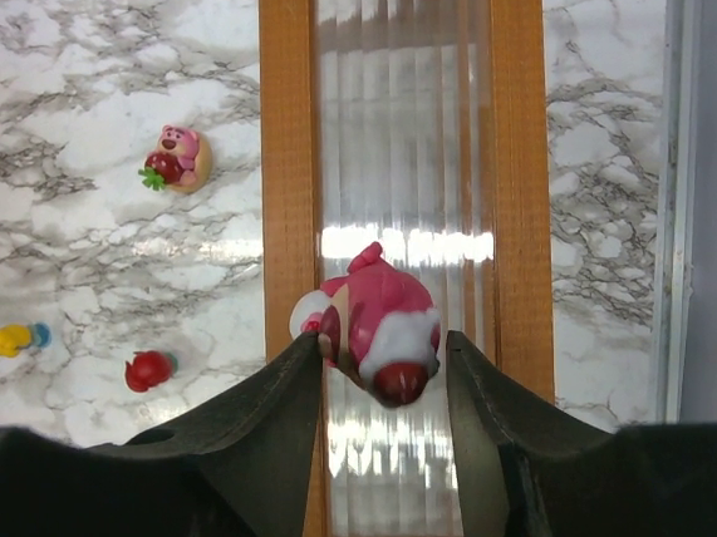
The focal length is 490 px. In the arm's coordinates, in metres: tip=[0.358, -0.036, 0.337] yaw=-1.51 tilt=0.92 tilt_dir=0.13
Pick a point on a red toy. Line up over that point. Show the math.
Red toy: at (373, 315)
Where the gripper would land: (383, 339)
Offset right in the picture ≈ -0.002 m
Offset up in the picture ≈ 0.008 m
Picture right, in the arm's axes = (cos(yaw), sin(yaw)) = (cos(-1.51), sin(-1.51)) = (0.061, -0.998)
Picture up, in the arm's axes = (-sin(yaw), cos(yaw)) = (0.998, 0.061)
Move = offset right × picture right + offset up × picture up = -0.002 × (0.061, -0.998) + 0.008 × (0.998, 0.061) = (0.008, 0.002) m
Target = tip + move = (0.358, -0.036) + (0.008, 0.002) = (0.366, -0.034) m
Length of the move = √(0.008² + 0.002²) = 0.008 m
Lined up to begin with (within 0.02 m)? 0.008 < 0.02, so yes
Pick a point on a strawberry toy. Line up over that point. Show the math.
Strawberry toy: at (162, 171)
Where the gripper would land: (383, 339)
Offset right in the picture ≈ -0.237 m
Offset up in the picture ≈ 0.128 m
Picture right, in the arm's axes = (cos(yaw), sin(yaw)) = (cos(-1.51), sin(-1.51)) = (0.061, -0.998)
Picture up, in the arm's axes = (-sin(yaw), cos(yaw)) = (0.998, 0.061)
Move = offset right × picture right + offset up × picture up = -0.237 × (0.061, -0.998) + 0.128 × (0.998, 0.061) = (0.113, 0.244) m
Target = tip + move = (0.358, -0.036) + (0.113, 0.244) = (0.471, 0.208) m
Length of the move = √(0.113² + 0.244²) = 0.269 m
Lined up to begin with (within 0.02 m)? 0.269 ≥ 0.02, so no
